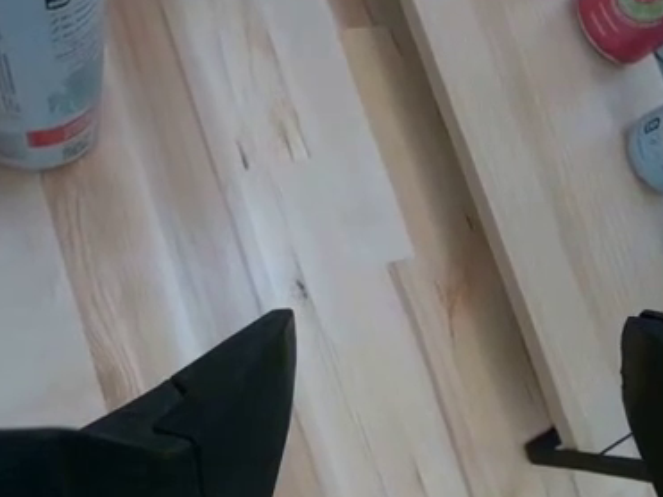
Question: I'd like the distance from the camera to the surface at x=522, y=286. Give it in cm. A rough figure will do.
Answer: Roughly 30 centimetres.

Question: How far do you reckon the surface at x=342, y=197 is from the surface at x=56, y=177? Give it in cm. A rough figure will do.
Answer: Roughly 14 centimetres.

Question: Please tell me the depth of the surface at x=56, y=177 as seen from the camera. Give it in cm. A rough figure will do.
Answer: Roughly 28 centimetres.

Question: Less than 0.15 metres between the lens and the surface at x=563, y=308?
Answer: No.

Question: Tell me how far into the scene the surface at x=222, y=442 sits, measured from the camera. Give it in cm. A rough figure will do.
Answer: Roughly 7 centimetres.

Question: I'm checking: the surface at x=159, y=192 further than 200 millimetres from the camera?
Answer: Yes.

